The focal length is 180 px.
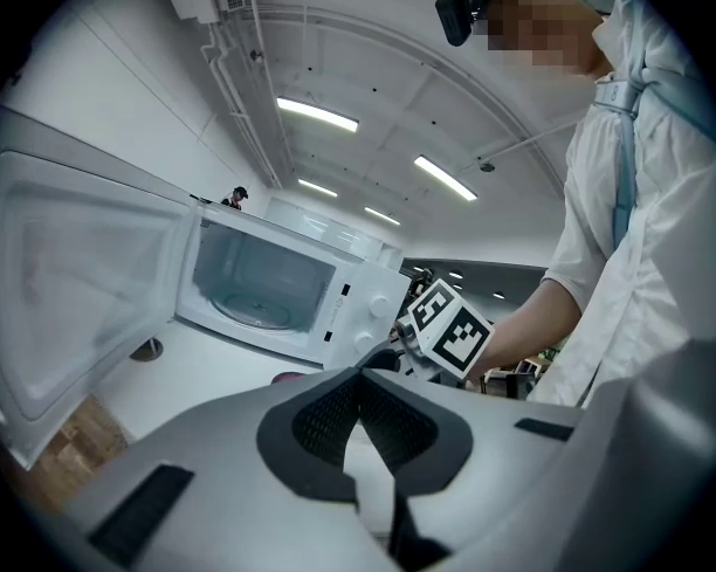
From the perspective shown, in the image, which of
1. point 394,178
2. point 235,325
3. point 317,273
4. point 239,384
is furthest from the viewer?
point 394,178

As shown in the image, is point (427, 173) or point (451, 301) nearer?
point (451, 301)

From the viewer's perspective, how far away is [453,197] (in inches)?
142.01

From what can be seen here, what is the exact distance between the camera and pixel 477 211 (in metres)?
3.452

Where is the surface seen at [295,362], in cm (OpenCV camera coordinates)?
(-13.5, 16.4, 35.2)

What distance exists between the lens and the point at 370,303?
0.312 meters

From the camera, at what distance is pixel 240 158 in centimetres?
288.2

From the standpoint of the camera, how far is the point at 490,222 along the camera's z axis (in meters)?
3.189

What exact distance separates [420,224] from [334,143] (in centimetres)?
348.8

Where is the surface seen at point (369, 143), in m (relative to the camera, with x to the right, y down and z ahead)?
(0.219, -2.866, 2.976)

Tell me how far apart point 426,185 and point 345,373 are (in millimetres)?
4579

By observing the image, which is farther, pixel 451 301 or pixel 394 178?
pixel 394 178

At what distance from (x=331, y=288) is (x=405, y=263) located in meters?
5.700

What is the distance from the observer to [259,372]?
0.279m

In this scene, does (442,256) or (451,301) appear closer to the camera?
(451,301)

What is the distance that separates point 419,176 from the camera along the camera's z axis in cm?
343.6

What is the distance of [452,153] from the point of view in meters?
2.453

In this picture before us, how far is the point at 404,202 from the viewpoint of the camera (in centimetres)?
482.8

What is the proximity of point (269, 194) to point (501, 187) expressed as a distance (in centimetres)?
588.9

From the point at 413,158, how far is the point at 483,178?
140.1 cm

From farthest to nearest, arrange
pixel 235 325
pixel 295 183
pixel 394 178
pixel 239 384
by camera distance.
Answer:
pixel 295 183, pixel 394 178, pixel 235 325, pixel 239 384

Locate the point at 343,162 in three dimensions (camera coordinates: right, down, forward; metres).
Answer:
(-0.367, -3.101, 3.880)

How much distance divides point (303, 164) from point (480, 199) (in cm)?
469.7
